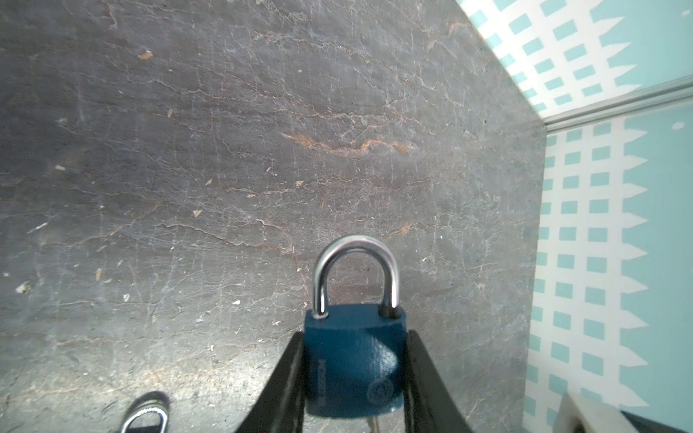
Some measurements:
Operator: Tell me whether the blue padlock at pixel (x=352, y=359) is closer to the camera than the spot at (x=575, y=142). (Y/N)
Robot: Y
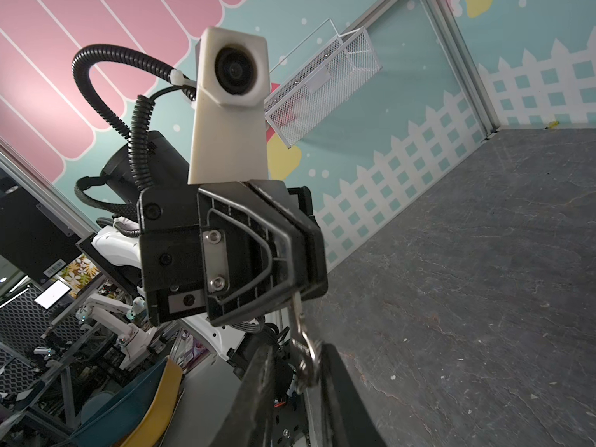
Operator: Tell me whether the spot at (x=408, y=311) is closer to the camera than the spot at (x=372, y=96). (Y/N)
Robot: Y
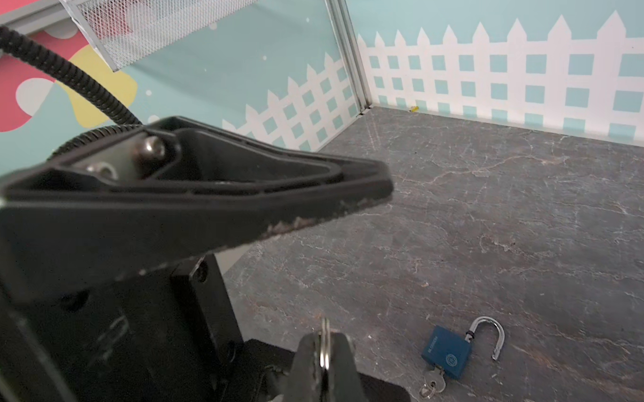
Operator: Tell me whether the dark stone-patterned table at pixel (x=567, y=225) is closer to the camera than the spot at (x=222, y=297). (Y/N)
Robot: N
